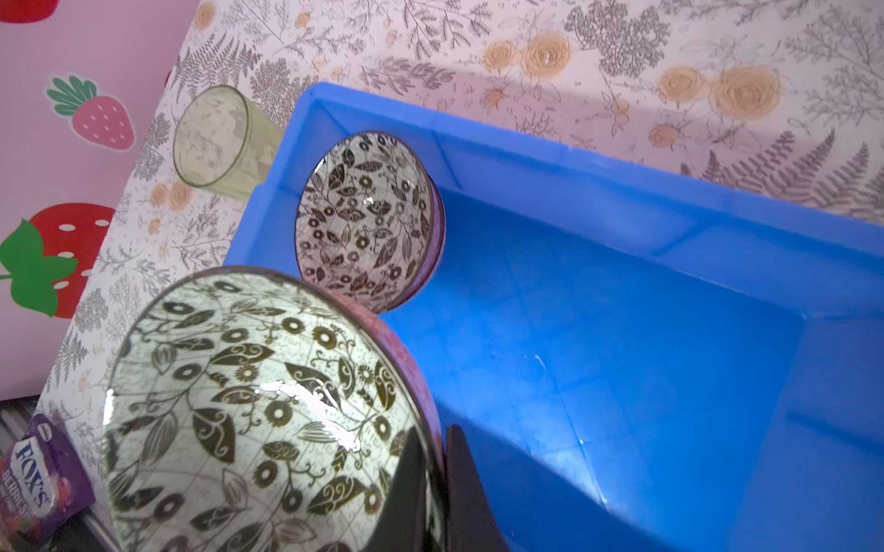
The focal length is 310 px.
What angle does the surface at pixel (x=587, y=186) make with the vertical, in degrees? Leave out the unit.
2
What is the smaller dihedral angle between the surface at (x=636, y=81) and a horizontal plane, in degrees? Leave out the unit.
0
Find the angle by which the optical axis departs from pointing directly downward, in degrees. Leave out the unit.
18
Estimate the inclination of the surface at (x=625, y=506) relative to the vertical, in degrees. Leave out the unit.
89
